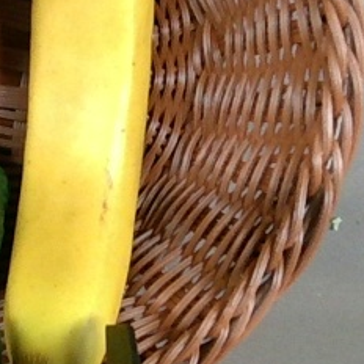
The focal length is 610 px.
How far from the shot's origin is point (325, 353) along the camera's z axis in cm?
28.9

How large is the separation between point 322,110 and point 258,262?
1.96 inches

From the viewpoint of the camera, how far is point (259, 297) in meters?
0.19

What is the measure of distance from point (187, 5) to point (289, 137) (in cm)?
6.5

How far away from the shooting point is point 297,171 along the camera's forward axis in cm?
19.4

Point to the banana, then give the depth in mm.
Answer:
(80, 102), 175 mm

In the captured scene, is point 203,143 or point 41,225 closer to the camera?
point 41,225

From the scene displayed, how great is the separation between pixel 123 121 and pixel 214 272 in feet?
0.19

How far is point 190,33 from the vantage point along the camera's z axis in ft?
0.74

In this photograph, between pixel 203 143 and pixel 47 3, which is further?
pixel 203 143

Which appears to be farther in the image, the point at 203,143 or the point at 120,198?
the point at 203,143

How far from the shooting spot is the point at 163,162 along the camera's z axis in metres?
0.23

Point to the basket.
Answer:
(245, 72)

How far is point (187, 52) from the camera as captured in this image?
228 mm

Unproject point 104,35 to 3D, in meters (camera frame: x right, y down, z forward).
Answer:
(-0.022, -0.043, 0.172)

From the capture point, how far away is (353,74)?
189 millimetres

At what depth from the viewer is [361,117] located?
0.19m

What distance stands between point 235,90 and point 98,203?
72mm

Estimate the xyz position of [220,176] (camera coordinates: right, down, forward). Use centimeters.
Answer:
(1.3, -0.2, 21.5)
